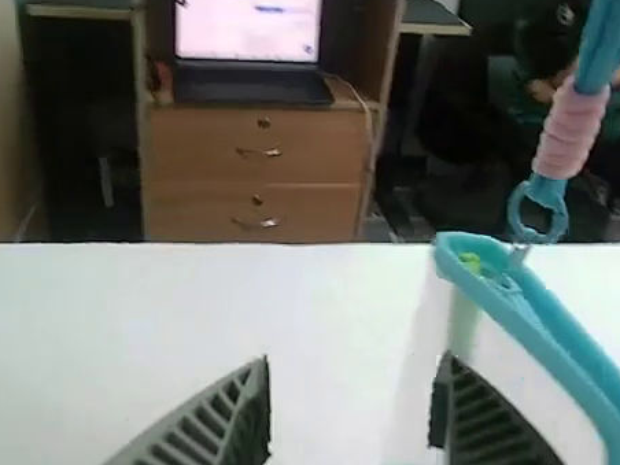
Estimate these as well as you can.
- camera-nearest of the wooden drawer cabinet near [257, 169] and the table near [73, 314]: The table.
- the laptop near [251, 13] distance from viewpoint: 1.41 m.
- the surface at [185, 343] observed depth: 0.47 m.
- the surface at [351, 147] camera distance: 1.40 m.
